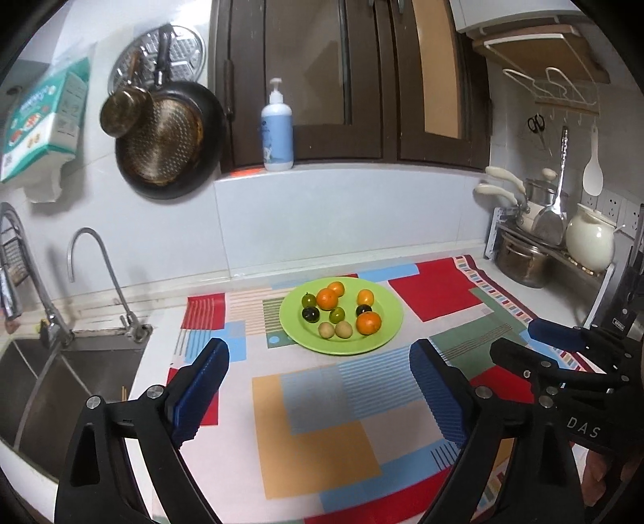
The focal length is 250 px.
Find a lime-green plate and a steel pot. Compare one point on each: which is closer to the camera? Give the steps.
Lime-green plate: at (305, 333), depth ≈ 38.9 cm
Steel pot: at (524, 263), depth ≈ 47.7 cm
Compare the depths: 38.9 < 47.7
Closer to the camera: lime-green plate
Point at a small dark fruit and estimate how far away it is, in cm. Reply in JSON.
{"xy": [309, 313], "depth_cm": 41.6}
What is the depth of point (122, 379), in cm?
30.9
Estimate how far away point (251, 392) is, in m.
0.30
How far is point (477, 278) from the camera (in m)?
0.54
